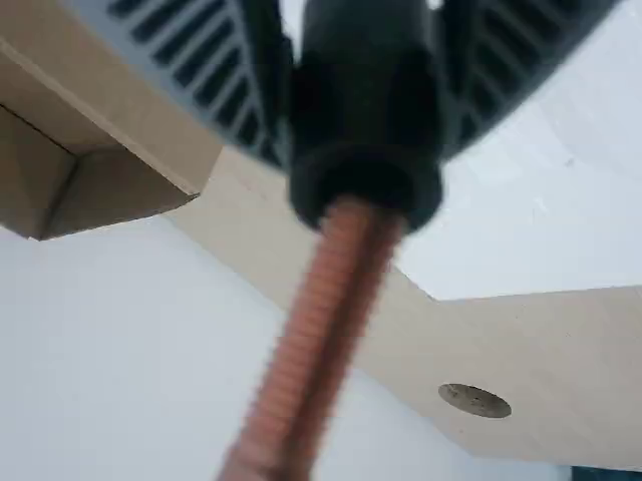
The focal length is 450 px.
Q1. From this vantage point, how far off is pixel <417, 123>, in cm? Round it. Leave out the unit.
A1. 10

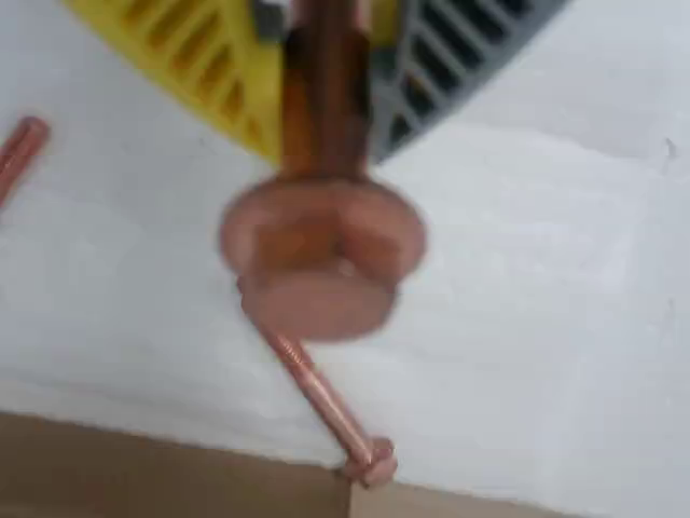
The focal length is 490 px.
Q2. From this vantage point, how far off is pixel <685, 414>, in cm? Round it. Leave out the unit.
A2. 19

